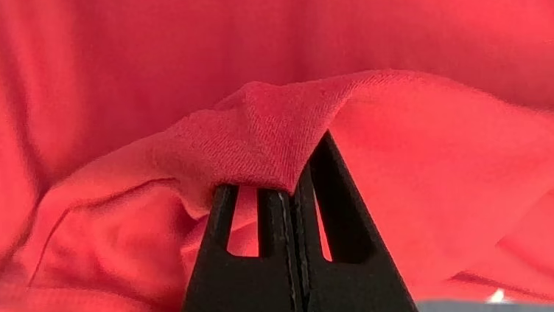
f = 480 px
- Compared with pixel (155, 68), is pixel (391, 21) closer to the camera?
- Nope.
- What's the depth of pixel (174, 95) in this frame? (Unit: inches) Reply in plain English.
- It's 7.4 in away.
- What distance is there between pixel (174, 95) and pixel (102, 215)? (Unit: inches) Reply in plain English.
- It comes to 2.2 in.
